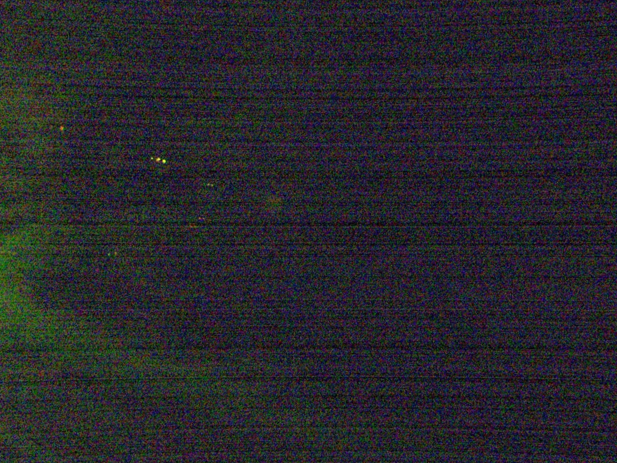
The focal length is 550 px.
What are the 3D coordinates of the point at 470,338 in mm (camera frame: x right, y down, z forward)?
(1813, 1149, 6005)

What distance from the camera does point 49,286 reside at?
918 centimetres

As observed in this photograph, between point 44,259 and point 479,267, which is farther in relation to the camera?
point 44,259

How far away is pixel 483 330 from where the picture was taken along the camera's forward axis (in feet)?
20.9

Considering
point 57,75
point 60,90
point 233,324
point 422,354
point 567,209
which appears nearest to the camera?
point 567,209

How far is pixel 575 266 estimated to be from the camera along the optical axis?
4.62 meters

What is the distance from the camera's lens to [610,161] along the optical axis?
5.66 m

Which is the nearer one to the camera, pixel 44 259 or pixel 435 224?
pixel 435 224

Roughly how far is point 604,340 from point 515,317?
0.88 meters

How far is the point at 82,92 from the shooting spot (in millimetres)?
10895

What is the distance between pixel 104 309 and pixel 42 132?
509cm

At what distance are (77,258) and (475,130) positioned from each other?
6501 millimetres

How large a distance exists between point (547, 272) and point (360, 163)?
79.0 inches

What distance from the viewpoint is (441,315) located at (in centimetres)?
620

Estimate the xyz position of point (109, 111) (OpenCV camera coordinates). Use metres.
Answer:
(-3.41, -1.96, 9.72)

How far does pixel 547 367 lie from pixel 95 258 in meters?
7.16

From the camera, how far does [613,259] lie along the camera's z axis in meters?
4.31

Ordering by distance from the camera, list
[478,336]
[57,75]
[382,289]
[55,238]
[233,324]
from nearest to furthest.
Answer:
[382,289], [478,336], [233,324], [55,238], [57,75]

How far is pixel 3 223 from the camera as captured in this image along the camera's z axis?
36.6 feet

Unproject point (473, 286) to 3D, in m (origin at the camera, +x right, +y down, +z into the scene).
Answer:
(1.82, 0.58, 5.95)

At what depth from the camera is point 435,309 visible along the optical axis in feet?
20.5

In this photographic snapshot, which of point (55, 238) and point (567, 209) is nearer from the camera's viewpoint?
point (567, 209)

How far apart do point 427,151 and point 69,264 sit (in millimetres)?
6020
